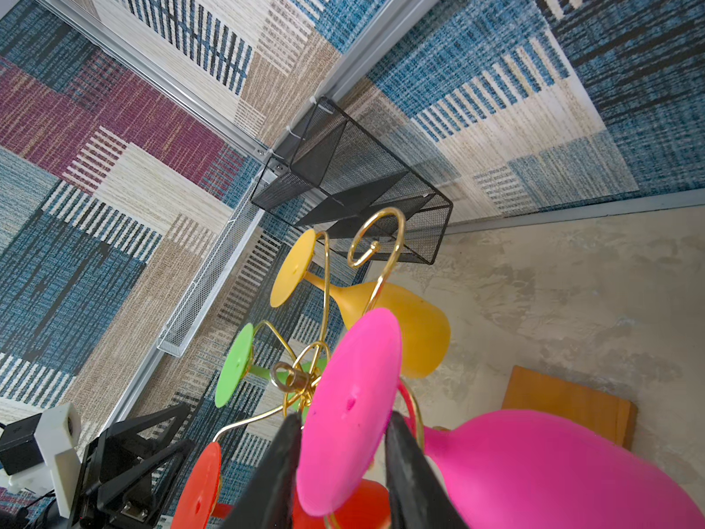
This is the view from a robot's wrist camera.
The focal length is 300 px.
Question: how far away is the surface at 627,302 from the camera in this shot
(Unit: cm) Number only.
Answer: 36.1

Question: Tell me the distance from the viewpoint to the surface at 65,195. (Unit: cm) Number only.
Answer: 60.1

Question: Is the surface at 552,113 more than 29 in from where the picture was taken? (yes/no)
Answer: no

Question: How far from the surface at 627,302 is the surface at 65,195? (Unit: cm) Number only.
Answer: 97.3

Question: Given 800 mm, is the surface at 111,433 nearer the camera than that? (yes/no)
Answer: yes

